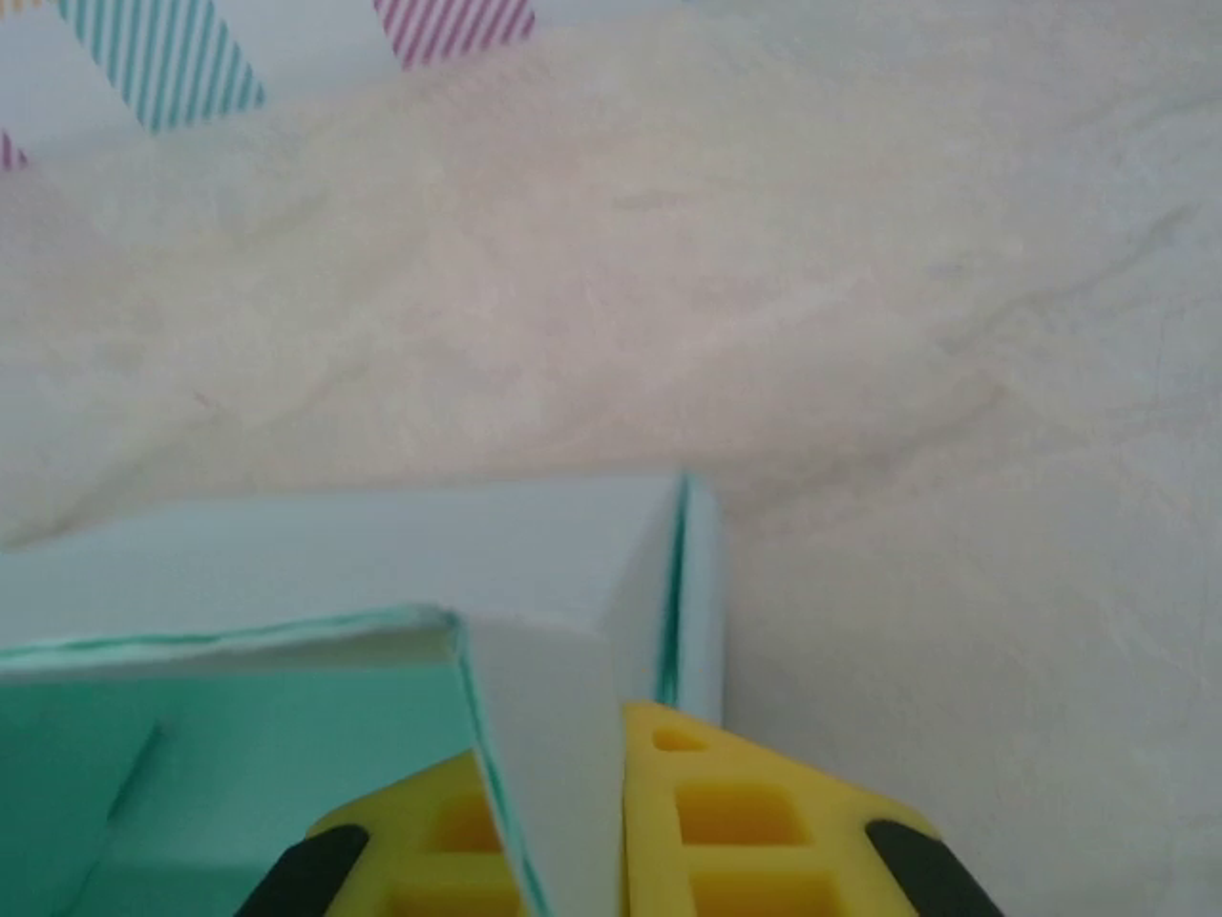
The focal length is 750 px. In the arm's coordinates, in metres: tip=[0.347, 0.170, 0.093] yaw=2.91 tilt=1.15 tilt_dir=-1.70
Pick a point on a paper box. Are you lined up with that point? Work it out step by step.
Paper box: pixel (159, 791)
Spot straight below the gripper: (702, 874)
Gap right in the picture ≈ -0.138 m
Gap up in the picture ≈ 0.024 m
Picture right, in the arm's axes = (cos(yaw), sin(yaw)) = (cos(2.91), sin(2.91)) = (-0.973, 0.230)
Picture up, in the arm's axes = (-sin(yaw), cos(yaw)) = (-0.230, -0.973)
Move = gap right · picture right + gap up · picture up = -0.138 · (-0.973, 0.230) + 0.024 · (-0.230, -0.973) = (0.129, -0.055) m
Target = tip + move = (0.347, 0.170) + (0.129, -0.055) = (0.476, 0.115) m
Distance to move = √(0.129² + (-0.055)²) = 0.140 m
Lined up (within 0.02 m)? 0.140 ≥ 0.02, so no
